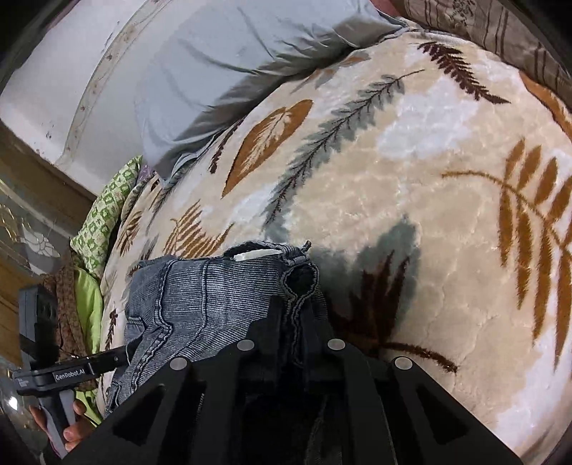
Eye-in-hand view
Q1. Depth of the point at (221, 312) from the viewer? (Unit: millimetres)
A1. 125 millimeters

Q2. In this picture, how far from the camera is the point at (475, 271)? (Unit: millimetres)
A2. 77 millimeters

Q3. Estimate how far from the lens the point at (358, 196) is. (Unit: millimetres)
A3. 142 millimeters

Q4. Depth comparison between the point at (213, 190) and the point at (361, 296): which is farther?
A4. the point at (213, 190)

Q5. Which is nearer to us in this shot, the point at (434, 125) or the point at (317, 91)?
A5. the point at (434, 125)

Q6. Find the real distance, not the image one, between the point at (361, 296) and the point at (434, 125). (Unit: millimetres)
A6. 143 millimeters

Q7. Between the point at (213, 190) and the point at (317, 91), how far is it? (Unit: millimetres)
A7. 206 millimeters

